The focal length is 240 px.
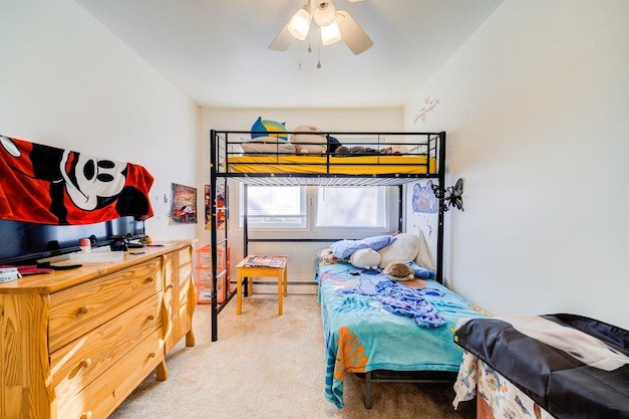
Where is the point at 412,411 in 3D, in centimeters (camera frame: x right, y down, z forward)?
(65, 134, 160)

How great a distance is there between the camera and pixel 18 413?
40.8 inches

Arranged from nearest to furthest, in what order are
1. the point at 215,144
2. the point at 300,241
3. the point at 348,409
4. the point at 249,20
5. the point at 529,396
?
the point at 529,396 < the point at 348,409 < the point at 249,20 < the point at 215,144 < the point at 300,241

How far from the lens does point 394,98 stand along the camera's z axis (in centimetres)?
337

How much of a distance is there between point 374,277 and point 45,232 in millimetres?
2658

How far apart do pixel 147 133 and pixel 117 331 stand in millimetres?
1965

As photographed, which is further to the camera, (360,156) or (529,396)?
(360,156)

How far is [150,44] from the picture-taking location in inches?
86.4

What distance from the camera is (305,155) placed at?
2.39 meters

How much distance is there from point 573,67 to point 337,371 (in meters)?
2.14

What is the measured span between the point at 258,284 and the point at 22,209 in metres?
2.90

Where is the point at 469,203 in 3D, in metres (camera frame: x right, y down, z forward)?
(1.37, -0.05, 2.15)

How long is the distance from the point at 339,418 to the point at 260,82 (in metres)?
3.22

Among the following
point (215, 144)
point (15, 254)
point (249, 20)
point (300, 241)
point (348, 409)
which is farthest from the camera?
point (300, 241)

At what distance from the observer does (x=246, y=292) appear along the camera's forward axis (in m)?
3.62

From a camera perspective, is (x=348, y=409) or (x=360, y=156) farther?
(x=360, y=156)

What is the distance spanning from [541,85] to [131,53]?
3.27 metres

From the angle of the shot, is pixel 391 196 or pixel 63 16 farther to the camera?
pixel 391 196

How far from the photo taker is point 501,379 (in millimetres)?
1103

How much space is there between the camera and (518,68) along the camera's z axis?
1.62 m

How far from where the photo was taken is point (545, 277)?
4.68 feet

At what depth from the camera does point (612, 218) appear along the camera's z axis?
1.11 metres

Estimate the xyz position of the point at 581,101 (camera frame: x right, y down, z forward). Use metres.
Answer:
(1.34, -0.54, 1.23)
